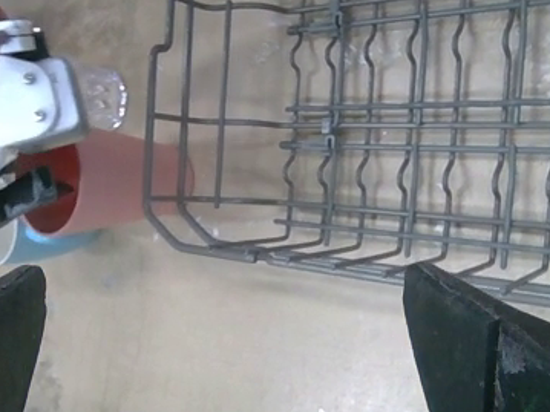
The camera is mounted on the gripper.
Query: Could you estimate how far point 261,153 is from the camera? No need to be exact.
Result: It's about 47cm away.
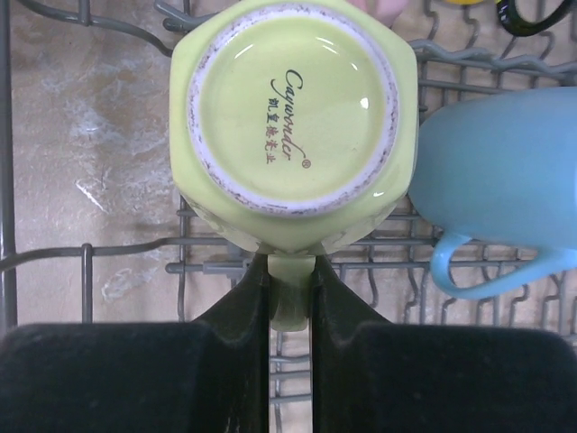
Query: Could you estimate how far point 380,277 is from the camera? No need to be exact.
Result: It's about 24cm away.
